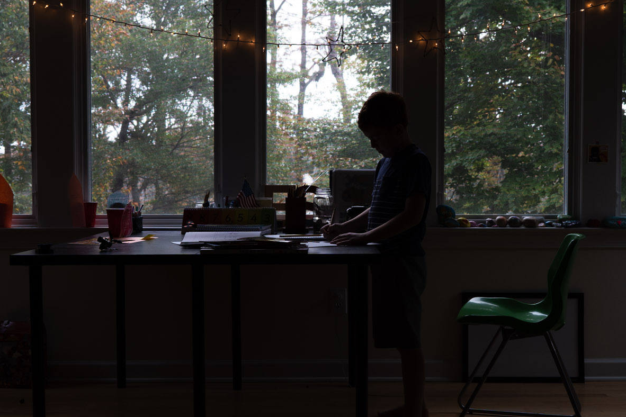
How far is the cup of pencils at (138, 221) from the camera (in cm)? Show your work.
Opposite edges: (137, 206), (137, 233)
Actual span ~ 12.7 cm
Span in the image = 233 - 206 = 27 px
Focal length ~ 670 px
Distance = focal length * actual span / span in the image = 670 * 12.7 / 27 = 315.1 cm
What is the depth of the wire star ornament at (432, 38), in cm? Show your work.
Opposite edges: (422, 55), (448, 36)
Actual span ~ 16.9 cm
Span in the image = sqrt((448 - 422)**2 + (55 - 36)**2) = 32 px
Distance = focal length * actual span / span in the image = 670 * 16.9 / 32 = 353.8 cm
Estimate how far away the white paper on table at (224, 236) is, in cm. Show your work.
Opposite edges: (182, 236), (260, 236)
Actual span ~ 28.5 cm
Span in the image = 260 - 182 = 78 px
Distance = focal length * actual span / span in the image = 670 * 28.5 / 78 = 244.8 cm
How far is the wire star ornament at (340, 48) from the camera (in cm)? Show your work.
Opposite edges: (344, 25), (320, 61)
Actual span ~ 22.9 cm
Span in the image = sqrt((344 - 320)**2 + (61 - 25)**2) = 43 px
Distance = focal length * actual span / span in the image = 670 * 22.9 / 43 = 356.8 cm
